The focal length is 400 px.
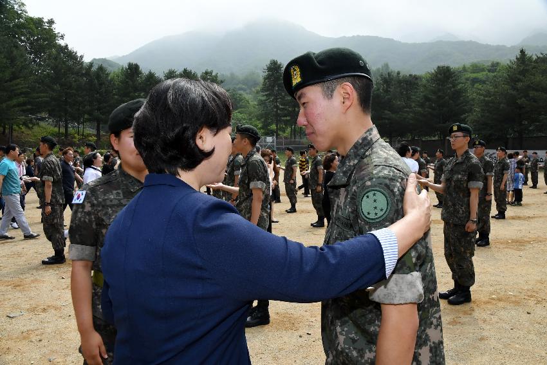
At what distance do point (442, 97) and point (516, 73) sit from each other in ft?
28.3

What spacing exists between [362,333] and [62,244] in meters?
8.20

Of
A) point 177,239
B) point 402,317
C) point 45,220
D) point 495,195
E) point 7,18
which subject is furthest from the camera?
point 7,18

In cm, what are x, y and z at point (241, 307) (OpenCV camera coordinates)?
(-9, 37, 119)

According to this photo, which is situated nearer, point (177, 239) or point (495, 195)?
point (177, 239)

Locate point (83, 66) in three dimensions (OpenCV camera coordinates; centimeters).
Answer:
(-2609, -1595, 5519)

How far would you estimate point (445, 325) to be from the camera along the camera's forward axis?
16.9 feet

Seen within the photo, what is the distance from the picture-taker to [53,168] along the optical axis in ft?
28.7

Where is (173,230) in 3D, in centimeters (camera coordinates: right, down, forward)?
(-28, 13, 110)

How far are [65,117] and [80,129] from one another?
542 inches

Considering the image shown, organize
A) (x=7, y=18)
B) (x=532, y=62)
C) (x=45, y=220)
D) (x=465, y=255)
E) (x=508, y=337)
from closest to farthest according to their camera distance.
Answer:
(x=508, y=337), (x=465, y=255), (x=45, y=220), (x=532, y=62), (x=7, y=18)

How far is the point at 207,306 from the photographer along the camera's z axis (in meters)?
1.10

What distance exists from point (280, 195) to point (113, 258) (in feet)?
60.7

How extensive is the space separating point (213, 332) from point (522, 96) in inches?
2004

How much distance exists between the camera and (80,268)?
7.34 ft

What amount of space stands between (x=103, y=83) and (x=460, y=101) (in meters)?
45.1

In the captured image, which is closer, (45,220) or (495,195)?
(45,220)

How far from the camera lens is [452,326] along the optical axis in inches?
201

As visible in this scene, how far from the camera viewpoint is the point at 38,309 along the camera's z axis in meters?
5.85

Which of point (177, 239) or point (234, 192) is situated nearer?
point (177, 239)

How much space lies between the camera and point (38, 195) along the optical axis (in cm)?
1107

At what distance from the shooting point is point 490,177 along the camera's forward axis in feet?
30.4

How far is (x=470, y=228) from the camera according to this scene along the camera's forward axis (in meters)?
5.74
